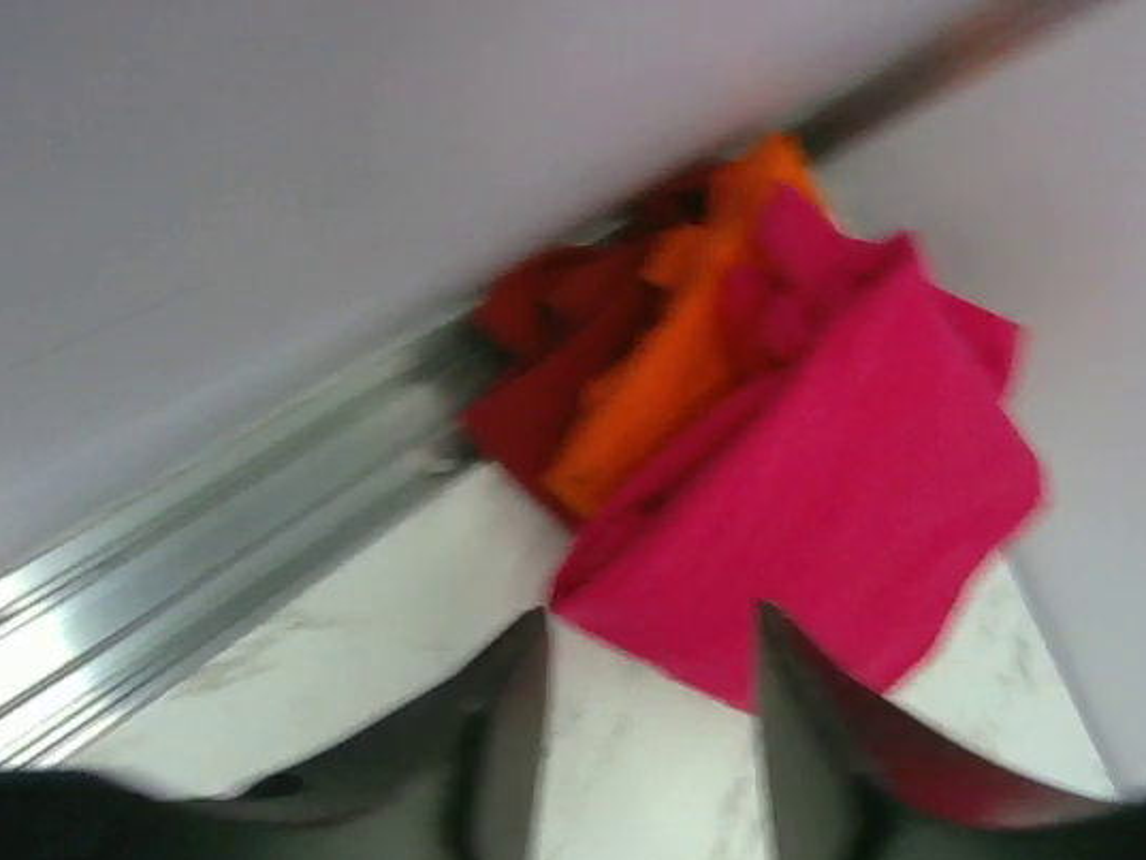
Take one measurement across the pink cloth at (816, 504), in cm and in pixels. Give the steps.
Physical size ≈ 18.2 cm
Edge pixels: (707, 693), (940, 292)
Size in the image = sqrt((940 - 707)^2 + (693 - 292)^2) = 464 px
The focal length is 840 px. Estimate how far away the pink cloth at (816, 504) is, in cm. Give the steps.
Distance = focal length * physical size / size in the image = 840 * 18.2 / 464 = 32.9 cm
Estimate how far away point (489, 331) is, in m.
0.355
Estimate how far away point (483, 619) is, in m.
0.353
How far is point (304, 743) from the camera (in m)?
0.309
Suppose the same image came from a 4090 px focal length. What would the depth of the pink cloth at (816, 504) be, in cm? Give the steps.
Distance = focal length * physical size / size in the image = 4090 * 18.2 / 464 = 160.4 cm
